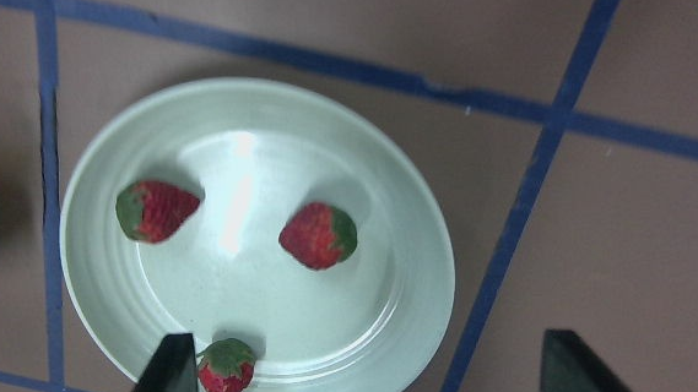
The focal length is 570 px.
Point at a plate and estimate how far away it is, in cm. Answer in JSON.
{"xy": [342, 336], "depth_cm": 31.7}
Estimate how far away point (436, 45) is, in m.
0.248
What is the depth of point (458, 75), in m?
0.253
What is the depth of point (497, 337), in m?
0.315
